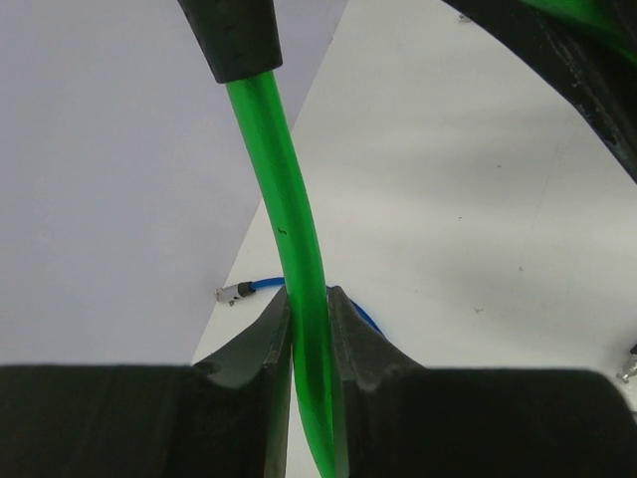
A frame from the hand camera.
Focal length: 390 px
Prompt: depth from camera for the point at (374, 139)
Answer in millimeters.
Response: 590

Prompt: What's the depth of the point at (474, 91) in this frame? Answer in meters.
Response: 0.510

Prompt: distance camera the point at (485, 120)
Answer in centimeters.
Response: 48.4

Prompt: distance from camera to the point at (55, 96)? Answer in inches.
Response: 18.2

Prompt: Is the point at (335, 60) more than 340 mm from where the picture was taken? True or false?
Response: true

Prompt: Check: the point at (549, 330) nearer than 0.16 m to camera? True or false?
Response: false

